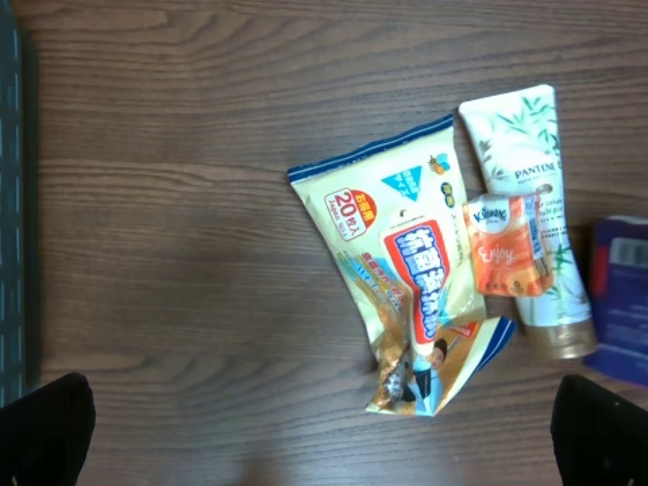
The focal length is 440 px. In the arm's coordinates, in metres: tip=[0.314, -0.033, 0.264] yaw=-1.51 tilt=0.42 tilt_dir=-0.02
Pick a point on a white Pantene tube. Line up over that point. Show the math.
White Pantene tube: pixel (509, 119)
Spot straight below the gripper: (301, 273)
Offset right in the picture ≈ 0.164 m
Offset up in the picture ≈ 0.124 m
Picture right, in the arm's axes = (cos(yaw), sin(yaw)) = (cos(-1.51), sin(-1.51)) = (0.061, -0.998)
Picture up, in the arm's axes = (-sin(yaw), cos(yaw)) = (0.998, 0.061)
Move = offset right × picture right + offset up × picture up = 0.164 × (0.061, -0.998) + 0.124 × (0.998, 0.061) = (0.134, -0.156) m
Goal = tip + move = (0.314, -0.033) + (0.134, -0.156) = (0.448, -0.189) m
Distance to move = √(0.134² + (-0.156)²) = 0.206 m
Already lined up (within 0.02 m)? 0.206 ≥ 0.02, so no
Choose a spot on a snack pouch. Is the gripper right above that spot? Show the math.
Snack pouch: pixel (384, 193)
Spot straight below the gripper: (301, 273)
Offset right in the picture ≈ 0.061 m
Offset up in the picture ≈ 0.063 m
Picture right, in the arm's axes = (cos(yaw), sin(yaw)) = (cos(-1.51), sin(-1.51)) = (0.061, -0.998)
Picture up, in the arm's axes = (-sin(yaw), cos(yaw)) = (0.998, 0.061)
Move = offset right × picture right + offset up × picture up = 0.061 × (0.061, -0.998) + 0.063 × (0.998, 0.061) = (0.067, -0.057) m
Goal = tip + move = (0.314, -0.033) + (0.067, -0.057) = (0.381, -0.090) m
Distance to move = √(0.067² + (-0.057)²) = 0.088 m
Lined up (within 0.02 m)? 0.088 ≥ 0.02, so no
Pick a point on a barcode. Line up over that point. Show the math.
Barcode: pixel (632, 251)
Spot straight below the gripper: (301, 273)
Offset right in the picture ≈ 0.239 m
Offset up in the picture ≈ 0.023 m
Picture right, in the arm's axes = (cos(yaw), sin(yaw)) = (cos(-1.51), sin(-1.51)) = (0.061, -0.998)
Picture up, in the arm's axes = (-sin(yaw), cos(yaw)) = (0.998, 0.061)
Move = offset right × picture right + offset up × picture up = 0.239 × (0.061, -0.998) + 0.023 × (0.998, 0.061) = (0.038, -0.237) m
Goal = tip + move = (0.314, -0.033) + (0.038, -0.237) = (0.352, -0.270) m
Distance to move = √(0.038² + (-0.237)²) = 0.240 m
Already lined up (within 0.02 m)? 0.240 ≥ 0.02, so no
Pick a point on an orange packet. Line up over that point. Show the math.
Orange packet: pixel (509, 251)
Spot straight below the gripper: (301, 273)
Offset right in the picture ≈ 0.157 m
Offset up in the picture ≈ 0.021 m
Picture right, in the arm's axes = (cos(yaw), sin(yaw)) = (cos(-1.51), sin(-1.51)) = (0.061, -0.998)
Picture up, in the arm's axes = (-sin(yaw), cos(yaw)) = (0.998, 0.061)
Move = offset right × picture right + offset up × picture up = 0.157 × (0.061, -0.998) + 0.021 × (0.998, 0.061) = (0.031, -0.155) m
Goal = tip + move = (0.314, -0.033) + (0.031, -0.155) = (0.345, -0.188) m
Distance to move = √(0.031² + (-0.155)²) = 0.158 m
Already lined up (within 0.02 m)? 0.158 ≥ 0.02, so no
